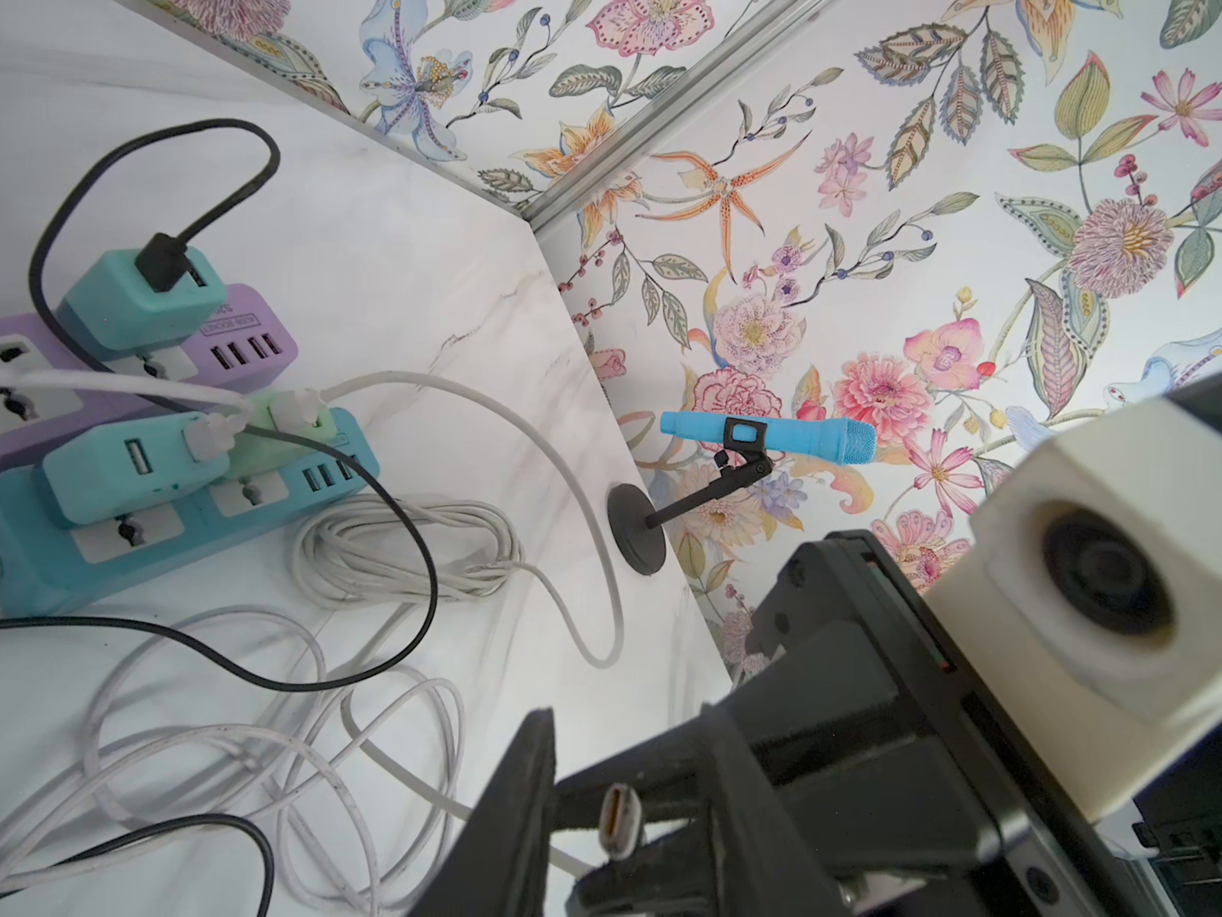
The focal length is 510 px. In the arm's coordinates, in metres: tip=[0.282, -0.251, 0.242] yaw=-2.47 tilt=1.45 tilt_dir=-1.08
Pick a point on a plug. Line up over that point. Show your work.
Plug: pixel (622, 821)
Spot straight below the gripper: (630, 738)
Gap right in the image: about 0.008 m
Gap up in the image: about -0.009 m
Image right, in the arm's axes = (cos(yaw), sin(yaw)) = (cos(-2.47), sin(-2.47)) = (-0.783, -0.622)
Image up, in the arm's axes = (-sin(yaw), cos(yaw)) = (0.622, -0.783)
Move = gap right * image right + gap up * image up = 0.008 * (-0.783, -0.622) + (-0.009) * (0.622, -0.783) = (-0.012, 0.002) m
Goal = tip + move = (0.282, -0.251) + (-0.012, 0.002) = (0.270, -0.249) m
Length of the move = sqrt((-0.012)^2 + 0.002^2) = 0.012 m
Lined up already (within 0.02 m)? 0.012 < 0.02, so yes
